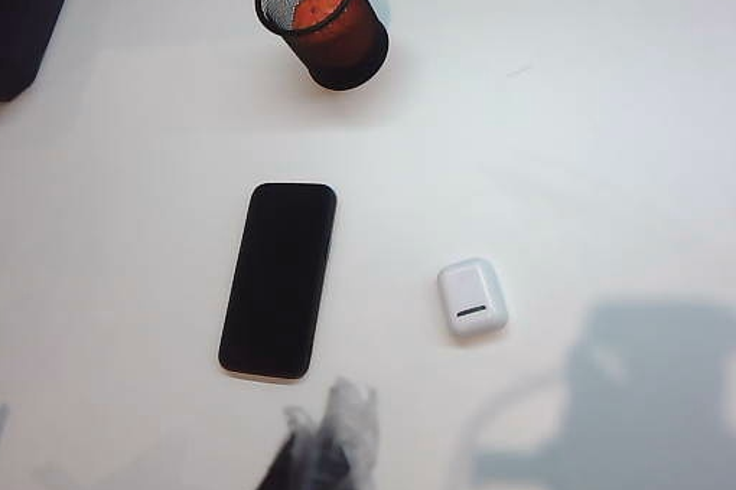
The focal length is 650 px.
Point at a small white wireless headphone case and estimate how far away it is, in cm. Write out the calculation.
Position in the image: (472, 294)
Edges: (461, 261), (482, 333)
Apparent size = √((482 − 461)² + (333 − 261)²) = 75 px
Physical size ≈ 5.4 cm
Distance = focal length × physical size / apparent size = 650 × 5.4 / 75 = 46.8 cm
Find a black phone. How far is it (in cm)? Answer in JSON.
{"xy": [279, 278], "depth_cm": 55.0}
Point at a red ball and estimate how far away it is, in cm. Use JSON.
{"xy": [322, 15], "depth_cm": 55.7}
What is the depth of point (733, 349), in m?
0.429
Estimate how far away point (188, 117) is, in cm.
66.7
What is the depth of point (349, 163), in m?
0.580
